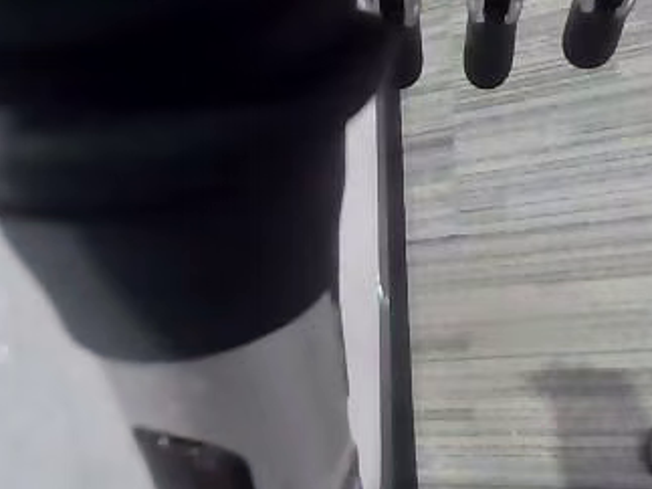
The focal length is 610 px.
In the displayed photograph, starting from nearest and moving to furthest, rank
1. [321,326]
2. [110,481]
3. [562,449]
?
1. [321,326]
2. [110,481]
3. [562,449]

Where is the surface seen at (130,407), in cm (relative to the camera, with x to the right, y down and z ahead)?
(-2.2, 1.9, 7.5)

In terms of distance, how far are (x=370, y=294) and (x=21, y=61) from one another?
0.598 metres

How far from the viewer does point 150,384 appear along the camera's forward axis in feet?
0.232

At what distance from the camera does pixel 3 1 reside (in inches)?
1.87

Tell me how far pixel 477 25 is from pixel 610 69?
58.5 cm

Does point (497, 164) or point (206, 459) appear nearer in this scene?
point (206, 459)

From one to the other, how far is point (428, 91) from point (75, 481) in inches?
23.15

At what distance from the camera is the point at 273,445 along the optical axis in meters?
0.079

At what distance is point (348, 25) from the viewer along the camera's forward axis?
5.6 centimetres

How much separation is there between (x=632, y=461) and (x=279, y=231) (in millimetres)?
599

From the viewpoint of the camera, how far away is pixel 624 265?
59.0 cm

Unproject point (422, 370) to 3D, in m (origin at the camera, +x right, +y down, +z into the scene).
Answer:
(0.106, 0.137, 0.661)

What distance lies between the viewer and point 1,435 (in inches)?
11.45

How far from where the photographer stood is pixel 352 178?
0.653 meters

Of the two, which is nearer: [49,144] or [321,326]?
[49,144]

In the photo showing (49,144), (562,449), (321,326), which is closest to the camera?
(49,144)

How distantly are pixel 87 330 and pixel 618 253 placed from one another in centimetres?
62.2

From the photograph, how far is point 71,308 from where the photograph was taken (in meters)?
0.065

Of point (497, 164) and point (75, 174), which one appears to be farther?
point (497, 164)

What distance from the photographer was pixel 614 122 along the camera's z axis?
2.078 feet

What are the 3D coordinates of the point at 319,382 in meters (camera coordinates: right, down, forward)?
(-0.001, 0.017, 0.078)
